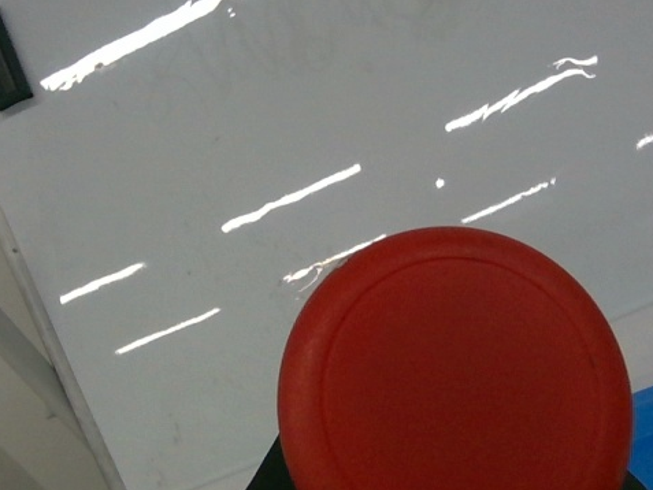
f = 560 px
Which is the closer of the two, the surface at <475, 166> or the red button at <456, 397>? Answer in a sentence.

The red button at <456, 397> is nearer the lens.

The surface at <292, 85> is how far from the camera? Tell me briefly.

About 650 mm.

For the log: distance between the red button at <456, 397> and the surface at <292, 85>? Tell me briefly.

About 629 mm, straight-line.

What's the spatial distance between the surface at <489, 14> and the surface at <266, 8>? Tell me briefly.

Close to 257 mm.

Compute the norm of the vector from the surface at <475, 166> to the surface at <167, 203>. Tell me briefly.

Roughly 366 mm in a straight line.

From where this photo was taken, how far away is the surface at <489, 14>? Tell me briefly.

About 606 mm from the camera.

